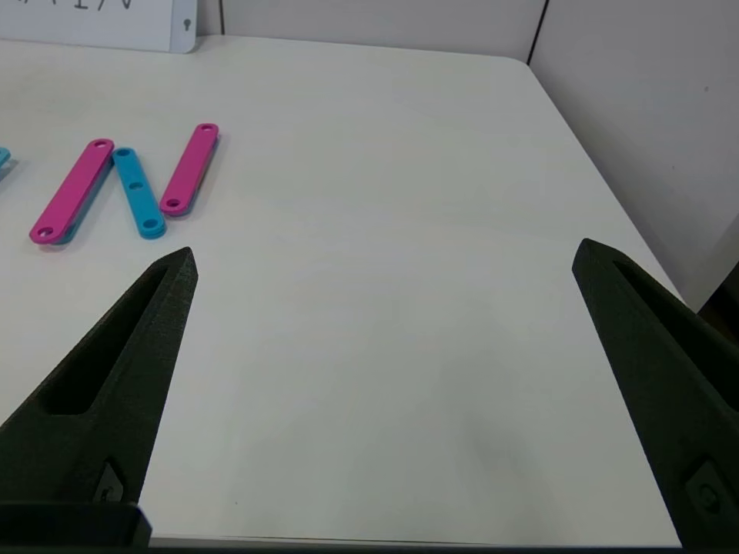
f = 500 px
What's the distance from my viewpoint to pixel (356, 332)?
=> It's 11.6 inches away.
I'm wondering how far pixel (652, 352) is from pixel (356, 332).
=> That's roughly 8.3 inches.
the camera and pixel (272, 218) more than 8.3 inches apart?
=> yes
From where the camera is, is pixel (71, 121) the more distant one compared to pixel (55, 457)?
=> yes
Give me the range from the camera to pixel (202, 435).
=> Depth: 9.3 inches.
Judging from the image, how far is pixel (202, 435) from pixel (696, 65)?
=> Roughly 17.6 inches in a straight line.
From where this photo was taken, how far away is pixel (696, 65)?
=> It's 15.9 inches away.
How far is pixel (652, 352) from where the picture was taken?
=> Depth: 3.7 inches.
